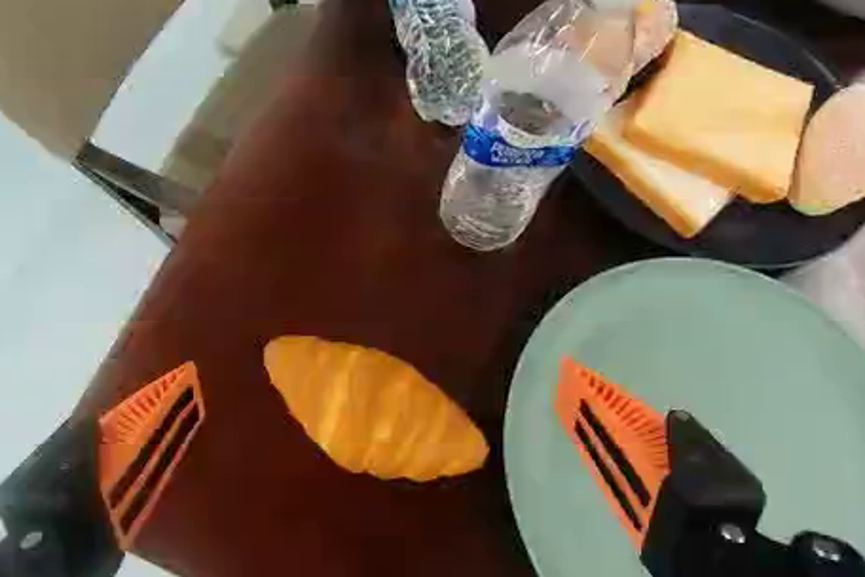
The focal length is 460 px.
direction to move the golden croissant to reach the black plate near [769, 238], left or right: right
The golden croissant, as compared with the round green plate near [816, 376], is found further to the left in the image.
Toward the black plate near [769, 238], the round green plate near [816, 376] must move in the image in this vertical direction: up.
